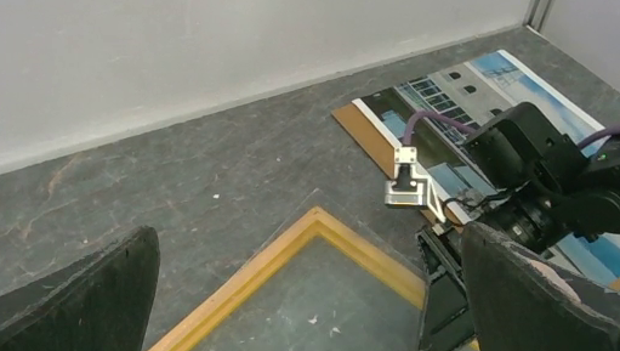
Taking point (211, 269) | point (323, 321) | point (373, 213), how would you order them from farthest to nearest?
point (373, 213)
point (211, 269)
point (323, 321)

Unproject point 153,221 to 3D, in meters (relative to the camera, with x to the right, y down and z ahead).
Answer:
(-0.185, 0.054, 0.621)

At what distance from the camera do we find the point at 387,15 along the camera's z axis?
0.811m

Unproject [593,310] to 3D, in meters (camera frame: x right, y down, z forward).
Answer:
(0.046, 0.022, 0.084)

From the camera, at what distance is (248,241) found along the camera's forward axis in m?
0.606

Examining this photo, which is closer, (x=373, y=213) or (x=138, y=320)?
(x=138, y=320)

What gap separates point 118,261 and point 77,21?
58.2 cm

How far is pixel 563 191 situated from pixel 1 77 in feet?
2.016

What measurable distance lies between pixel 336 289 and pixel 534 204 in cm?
22.9

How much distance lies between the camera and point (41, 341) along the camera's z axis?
86 mm

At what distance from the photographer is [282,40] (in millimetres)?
758

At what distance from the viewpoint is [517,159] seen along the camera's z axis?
433mm

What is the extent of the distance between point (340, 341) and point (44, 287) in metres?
0.458

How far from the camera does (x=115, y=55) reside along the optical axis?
66.1 cm

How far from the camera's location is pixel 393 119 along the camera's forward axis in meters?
0.745

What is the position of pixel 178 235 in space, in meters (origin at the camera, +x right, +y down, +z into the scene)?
(-0.152, 0.069, 0.609)

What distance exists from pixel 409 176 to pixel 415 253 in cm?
14.2

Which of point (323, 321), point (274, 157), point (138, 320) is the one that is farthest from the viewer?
point (274, 157)

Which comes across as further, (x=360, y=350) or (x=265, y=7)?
(x=265, y=7)

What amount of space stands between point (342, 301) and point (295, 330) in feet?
0.196

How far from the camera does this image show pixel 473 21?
2.960 feet

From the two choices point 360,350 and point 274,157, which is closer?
point 360,350

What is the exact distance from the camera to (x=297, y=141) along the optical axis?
71.8cm
